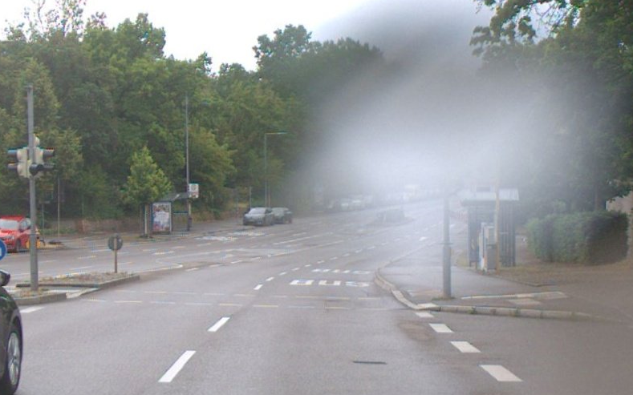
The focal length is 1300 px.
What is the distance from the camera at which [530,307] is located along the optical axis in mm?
22050

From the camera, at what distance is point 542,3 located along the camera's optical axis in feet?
127

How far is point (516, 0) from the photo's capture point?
38961mm

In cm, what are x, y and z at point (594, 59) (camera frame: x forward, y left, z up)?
(3680, -784, 371)

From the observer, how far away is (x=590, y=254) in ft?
145

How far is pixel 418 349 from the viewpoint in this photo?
632 inches

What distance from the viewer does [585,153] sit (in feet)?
143

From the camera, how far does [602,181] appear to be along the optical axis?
2116 inches

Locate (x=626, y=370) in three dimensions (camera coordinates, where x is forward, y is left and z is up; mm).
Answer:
(13727, -3272, -1740)

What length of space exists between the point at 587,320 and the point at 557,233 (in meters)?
32.6

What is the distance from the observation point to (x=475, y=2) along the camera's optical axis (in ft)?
125

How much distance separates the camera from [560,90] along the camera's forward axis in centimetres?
3766

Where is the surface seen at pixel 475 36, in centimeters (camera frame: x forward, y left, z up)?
(3921, -478, 463)
